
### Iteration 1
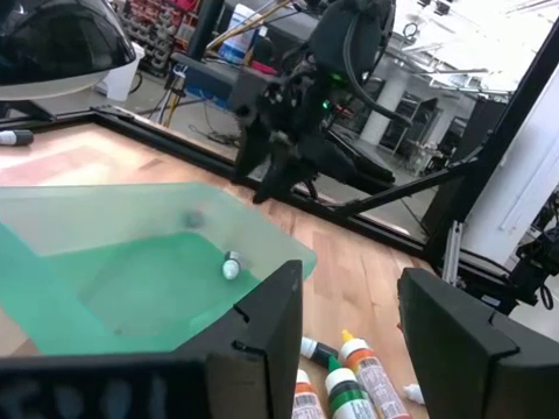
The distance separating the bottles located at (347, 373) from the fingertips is 23.3 cm.

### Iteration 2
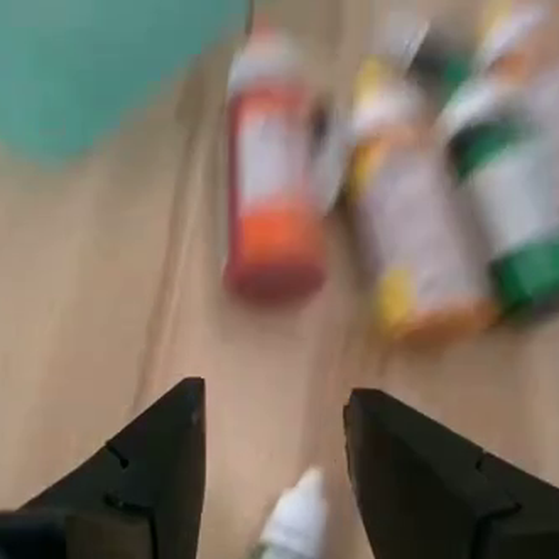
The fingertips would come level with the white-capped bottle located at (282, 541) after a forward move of 3.2 cm.
